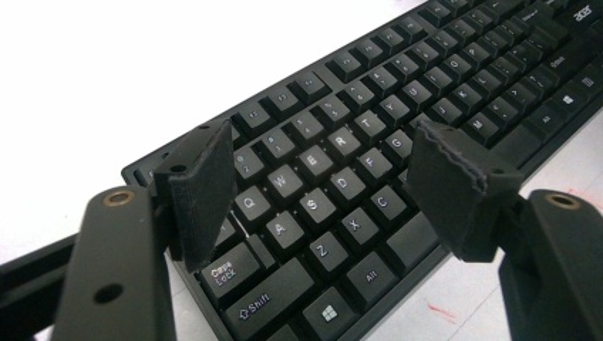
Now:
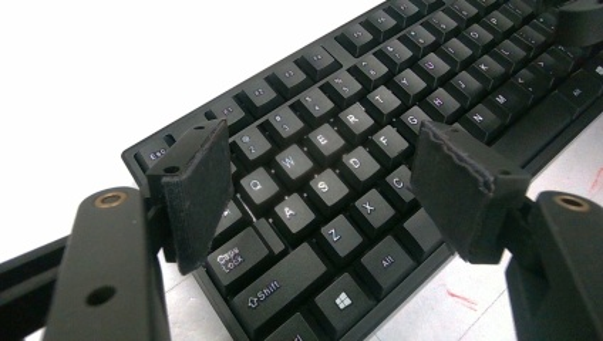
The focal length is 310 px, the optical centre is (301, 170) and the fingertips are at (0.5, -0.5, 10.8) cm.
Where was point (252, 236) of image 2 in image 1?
[244, 251]
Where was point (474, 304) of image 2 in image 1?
[452, 317]
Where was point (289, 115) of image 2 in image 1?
[281, 137]
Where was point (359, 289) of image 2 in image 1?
[344, 302]
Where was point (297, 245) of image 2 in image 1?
[287, 259]
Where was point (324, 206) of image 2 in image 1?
[313, 223]
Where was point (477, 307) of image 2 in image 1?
[455, 320]
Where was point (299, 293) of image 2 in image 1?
[288, 306]
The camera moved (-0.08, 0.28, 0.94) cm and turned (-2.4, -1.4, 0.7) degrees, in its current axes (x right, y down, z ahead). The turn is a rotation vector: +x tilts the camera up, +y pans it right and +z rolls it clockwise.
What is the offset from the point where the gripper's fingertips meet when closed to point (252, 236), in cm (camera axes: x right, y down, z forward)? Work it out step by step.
Same point in image 1: (244, 251)
Lens distortion: small
Corrected for the turn = (244, 251) rotated by (2.4, 1.4, -0.7) degrees = (253, 238)
Disparity in y = 238 - 236 = 2 px, too small to triangulate
Depth by eye ≈ 12.5 cm
Right of the camera = (x - centre x) · depth / focal length = (252 - 301) · 12.5 / 310 = -2.0 cm
Down from the camera = (y - centre y) · depth / focal length = (236 - 170) · 12.5 / 310 = 2.7 cm
Offset = (right, down, depth) - fingertips = (-2.0, 2.7, 12.5) - (0.5, -0.5, 10.8) = (-2.5, 3.2, 1.7) cm
Between the fingers? no
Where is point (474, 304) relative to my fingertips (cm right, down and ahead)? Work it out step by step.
Same point in image 1: (452, 317)
Lens distortion: small
Corrected for the turn = (452, 317) rotated by (2.4, 1.4, -0.7) degrees = (460, 301)
Disparity in x = 460 - 474 = -14 px
Pixels from centre = 460 - 301 = 159 px
Depth = (focal length · move right - pixels from centre · move ahead) / disparity = (310 · (-0.08) - 159 · 0.94) / (-14) = (-24.8 - 149.46) / (-14) = -174.26 / (-14) = 12.4 cm
Right of the camera = (x - centre x) · depth / focal length = (474 - 301) · 12.4 / 310 = 6.9 cm
Down from the camera = (y - centre y) · depth / focal length = (304 - 170) · 12.4 / 310 = 5.4 cm
Offset = (right, down, depth) - fingertips = (6.9, 5.4, 12.4) - (0.5, -0.5, 10.8) = (6.4, 5.9, 1.6) cm
Between the fingers? no
